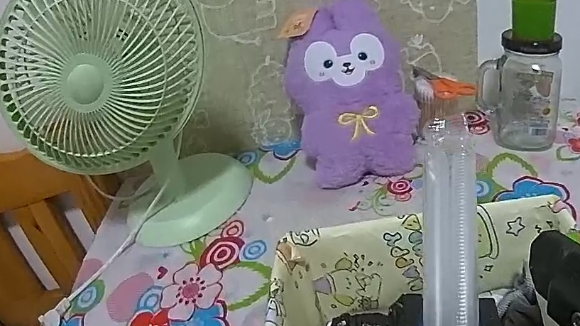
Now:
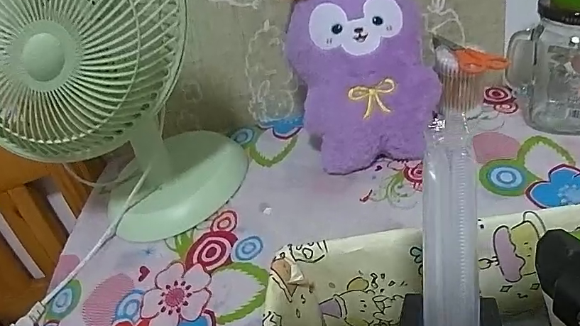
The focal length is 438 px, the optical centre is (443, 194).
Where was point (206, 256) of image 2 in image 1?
[218, 257]
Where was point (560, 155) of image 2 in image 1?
[524, 169]
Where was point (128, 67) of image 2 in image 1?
[155, 95]
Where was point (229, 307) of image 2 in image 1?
[238, 297]
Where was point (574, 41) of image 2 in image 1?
[535, 68]
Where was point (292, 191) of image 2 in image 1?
[291, 203]
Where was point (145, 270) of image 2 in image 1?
[163, 270]
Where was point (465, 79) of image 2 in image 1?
[440, 105]
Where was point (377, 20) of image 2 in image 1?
[362, 55]
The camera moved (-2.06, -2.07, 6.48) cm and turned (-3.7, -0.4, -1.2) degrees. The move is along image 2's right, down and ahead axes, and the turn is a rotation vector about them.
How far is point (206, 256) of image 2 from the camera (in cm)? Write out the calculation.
Same point in image 1: (218, 257)
Lens distortion: too large to triangulate
Depth: about 33.6 cm
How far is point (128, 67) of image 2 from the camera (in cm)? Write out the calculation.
Same point in image 1: (155, 95)
Lens distortion: too large to triangulate
Depth: about 23.7 cm
